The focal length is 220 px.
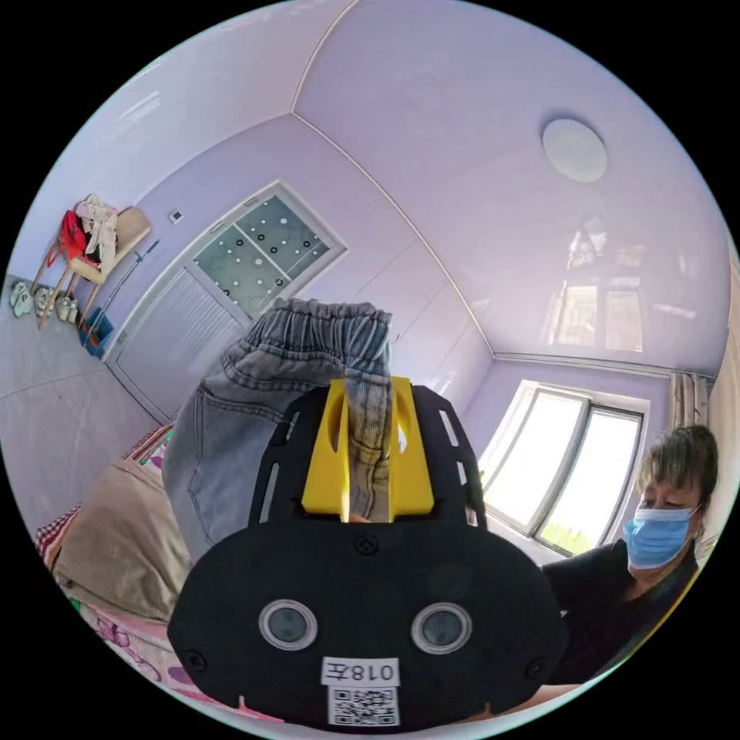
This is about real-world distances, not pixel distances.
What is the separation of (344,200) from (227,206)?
97.9 cm

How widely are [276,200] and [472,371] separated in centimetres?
258.3

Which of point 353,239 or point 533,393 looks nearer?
point 353,239

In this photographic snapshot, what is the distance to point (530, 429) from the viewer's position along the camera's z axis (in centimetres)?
178.1

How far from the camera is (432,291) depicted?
196.1 cm

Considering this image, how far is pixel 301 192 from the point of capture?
1341 mm

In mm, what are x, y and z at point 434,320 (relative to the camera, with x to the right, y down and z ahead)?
(599, -540, 2010)

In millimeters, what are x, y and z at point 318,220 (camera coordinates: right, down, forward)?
(-434, -1254, 1449)

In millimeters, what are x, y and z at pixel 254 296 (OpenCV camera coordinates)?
(-825, -556, 1326)

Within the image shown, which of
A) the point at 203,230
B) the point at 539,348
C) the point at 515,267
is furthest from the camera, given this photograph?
the point at 539,348

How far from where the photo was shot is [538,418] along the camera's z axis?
178.8 cm

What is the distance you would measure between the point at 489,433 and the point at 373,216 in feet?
7.870

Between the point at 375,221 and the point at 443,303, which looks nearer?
the point at 375,221

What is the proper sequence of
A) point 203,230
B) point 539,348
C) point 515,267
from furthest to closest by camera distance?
point 539,348 → point 515,267 → point 203,230

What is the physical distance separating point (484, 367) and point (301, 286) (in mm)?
2217

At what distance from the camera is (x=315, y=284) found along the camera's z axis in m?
1.496

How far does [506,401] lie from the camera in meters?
2.132

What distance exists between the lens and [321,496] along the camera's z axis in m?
0.063

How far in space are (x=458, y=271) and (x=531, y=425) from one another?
5.596ft

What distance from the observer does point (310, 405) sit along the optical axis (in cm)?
9.7

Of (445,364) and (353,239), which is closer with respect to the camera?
(353,239)

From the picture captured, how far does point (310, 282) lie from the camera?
1.476 meters

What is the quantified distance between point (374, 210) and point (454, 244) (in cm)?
79.1
